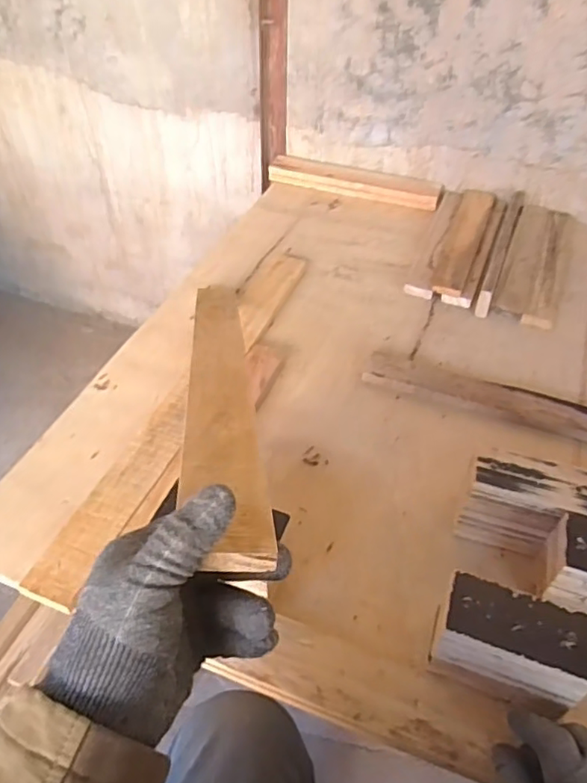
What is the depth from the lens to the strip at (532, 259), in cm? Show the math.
Edges: (552, 210), (520, 322)
True size parallel to the image plane ≈ 19.9 cm
Size in the image = √((552 − 520)² + (322 − 210)²) = 116 px
Focal length ≈ 580 px
Depth = focal length × true size / size in the image = 580 × 19.9 / 116 = 99.5 cm
